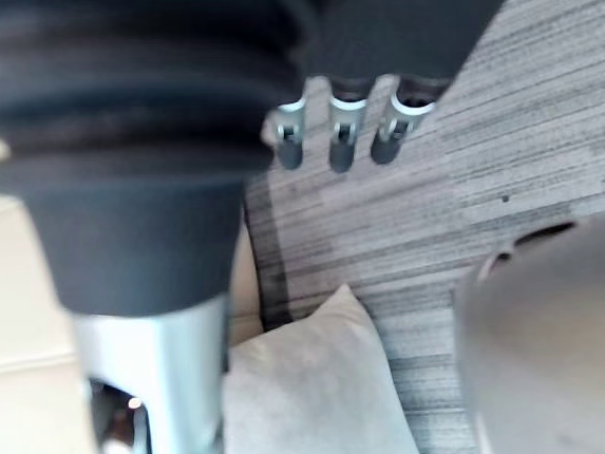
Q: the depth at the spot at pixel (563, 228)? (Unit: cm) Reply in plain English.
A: Relative to the camera, the spot at pixel (563, 228) sits at a depth of 18.6 cm.
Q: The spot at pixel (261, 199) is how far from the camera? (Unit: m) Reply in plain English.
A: The estimated depth of the spot at pixel (261, 199) from the camera is 0.714 m.
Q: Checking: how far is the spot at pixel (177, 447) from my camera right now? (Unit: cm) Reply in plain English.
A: From the viewpoint of this photo, the spot at pixel (177, 447) is 8.4 cm away.
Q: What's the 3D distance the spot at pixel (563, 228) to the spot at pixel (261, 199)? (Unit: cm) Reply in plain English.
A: In the real scene, the spot at pixel (563, 228) and the spot at pixel (261, 199) are separated by 58.5 cm, point to point.
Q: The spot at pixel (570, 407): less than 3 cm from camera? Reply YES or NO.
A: NO
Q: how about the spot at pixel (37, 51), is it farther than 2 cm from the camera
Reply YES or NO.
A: YES
